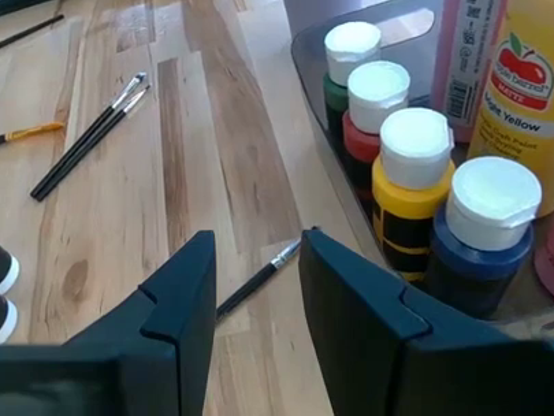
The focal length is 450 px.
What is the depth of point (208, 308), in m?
0.08
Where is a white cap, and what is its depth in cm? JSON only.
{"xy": [494, 199], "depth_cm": 14.4}
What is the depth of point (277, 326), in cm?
24.1
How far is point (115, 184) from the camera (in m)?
0.34
